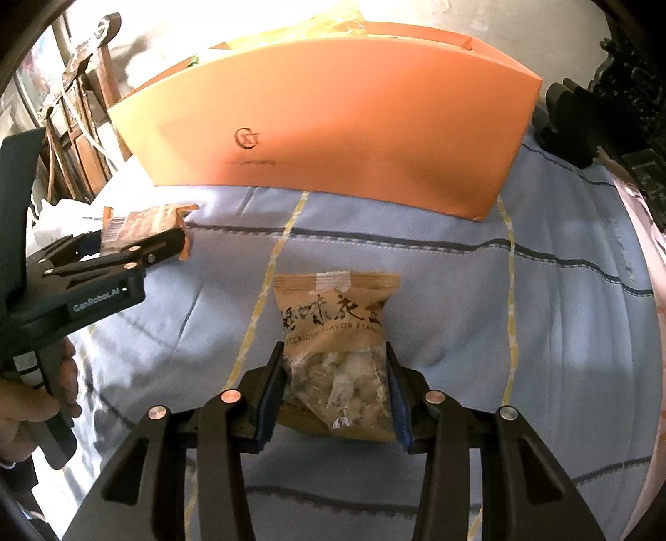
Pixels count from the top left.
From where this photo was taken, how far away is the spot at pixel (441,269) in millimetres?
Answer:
It's 149 mm away.
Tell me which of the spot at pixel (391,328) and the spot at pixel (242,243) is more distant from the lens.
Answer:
The spot at pixel (242,243) is the farther one.
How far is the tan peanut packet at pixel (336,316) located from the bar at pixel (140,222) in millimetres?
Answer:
It's about 168 mm.
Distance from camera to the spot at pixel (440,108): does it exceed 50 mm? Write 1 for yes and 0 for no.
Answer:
1
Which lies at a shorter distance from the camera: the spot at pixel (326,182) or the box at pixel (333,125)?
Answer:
The box at pixel (333,125), I think.
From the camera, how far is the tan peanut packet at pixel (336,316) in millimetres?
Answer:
The depth is 106 mm.
